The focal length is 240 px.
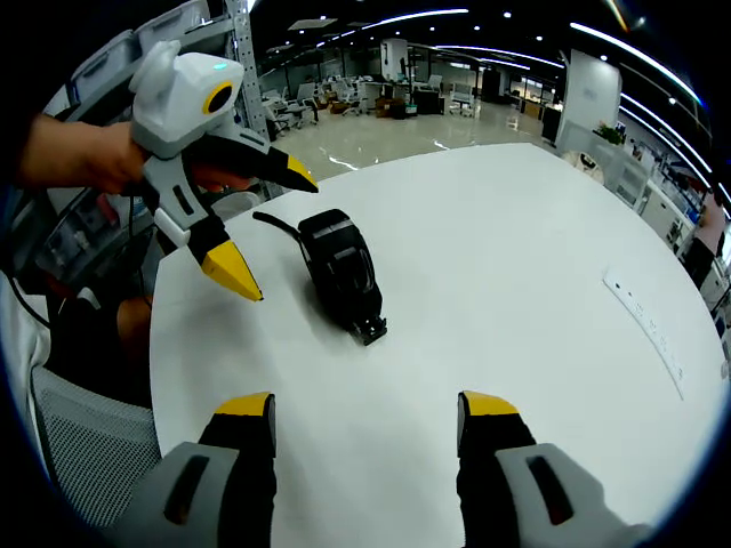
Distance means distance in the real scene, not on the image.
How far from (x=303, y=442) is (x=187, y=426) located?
0.394 feet

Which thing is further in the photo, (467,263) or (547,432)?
(467,263)

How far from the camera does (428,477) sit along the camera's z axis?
0.129 m

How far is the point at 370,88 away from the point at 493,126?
2.677m

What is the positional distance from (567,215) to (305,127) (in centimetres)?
477.5

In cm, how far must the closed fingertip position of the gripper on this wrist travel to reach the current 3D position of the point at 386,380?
6.2

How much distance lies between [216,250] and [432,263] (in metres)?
0.214

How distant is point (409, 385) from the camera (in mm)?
180

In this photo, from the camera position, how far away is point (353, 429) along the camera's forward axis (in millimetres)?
158

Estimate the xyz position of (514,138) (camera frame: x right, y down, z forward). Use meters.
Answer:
(2.641, -2.630, 3.281)

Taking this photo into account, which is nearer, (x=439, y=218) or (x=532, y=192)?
(x=439, y=218)

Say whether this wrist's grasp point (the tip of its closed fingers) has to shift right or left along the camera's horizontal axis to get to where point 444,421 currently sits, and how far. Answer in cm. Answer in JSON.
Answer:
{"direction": "right", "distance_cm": 5.3}

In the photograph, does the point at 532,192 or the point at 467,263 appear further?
the point at 532,192

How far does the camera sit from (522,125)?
384.9 centimetres

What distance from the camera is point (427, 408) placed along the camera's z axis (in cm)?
16.6

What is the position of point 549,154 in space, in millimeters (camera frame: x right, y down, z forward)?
(644, -458, 600)

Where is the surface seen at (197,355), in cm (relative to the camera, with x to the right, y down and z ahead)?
(-18.1, 7.7, 19.7)

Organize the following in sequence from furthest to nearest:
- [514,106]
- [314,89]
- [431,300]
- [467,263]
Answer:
[514,106] → [314,89] → [467,263] → [431,300]

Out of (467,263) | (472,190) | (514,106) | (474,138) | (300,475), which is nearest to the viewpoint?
(300,475)

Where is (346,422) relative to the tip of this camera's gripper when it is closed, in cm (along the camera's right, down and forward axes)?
(-2.2, 4.6, 3.6)

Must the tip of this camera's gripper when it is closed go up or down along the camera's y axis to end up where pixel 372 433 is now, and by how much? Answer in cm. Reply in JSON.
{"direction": "down", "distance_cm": 5.1}

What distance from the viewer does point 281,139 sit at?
346.5 cm

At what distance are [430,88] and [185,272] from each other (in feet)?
19.058

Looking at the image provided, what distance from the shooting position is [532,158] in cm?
53.9

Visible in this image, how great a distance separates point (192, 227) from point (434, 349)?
0.211 m

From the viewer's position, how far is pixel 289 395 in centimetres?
17.6

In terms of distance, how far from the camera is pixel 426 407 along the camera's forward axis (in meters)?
0.167
